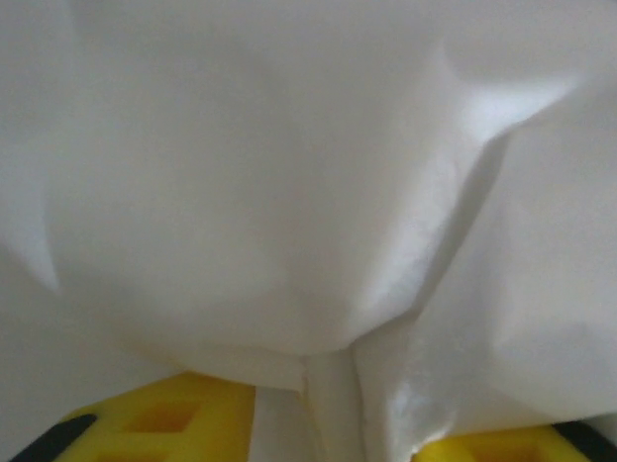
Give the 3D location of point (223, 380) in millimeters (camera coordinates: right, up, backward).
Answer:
(-17, -29, -76)

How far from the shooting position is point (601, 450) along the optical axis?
53 mm

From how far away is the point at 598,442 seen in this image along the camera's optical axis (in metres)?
0.06

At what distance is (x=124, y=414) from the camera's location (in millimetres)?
65

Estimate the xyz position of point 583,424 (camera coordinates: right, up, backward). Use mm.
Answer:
(43, -30, -59)

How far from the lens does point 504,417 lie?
0.07 m

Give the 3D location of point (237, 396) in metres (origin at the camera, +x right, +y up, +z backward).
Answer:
(-0.013, -0.031, -0.072)

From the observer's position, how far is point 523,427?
0.193ft

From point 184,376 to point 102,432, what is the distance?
20mm

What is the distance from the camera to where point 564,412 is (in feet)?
0.21

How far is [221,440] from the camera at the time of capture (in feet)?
0.21

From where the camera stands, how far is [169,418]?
0.07m

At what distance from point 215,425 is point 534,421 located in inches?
1.99

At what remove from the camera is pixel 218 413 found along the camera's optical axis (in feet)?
0.21
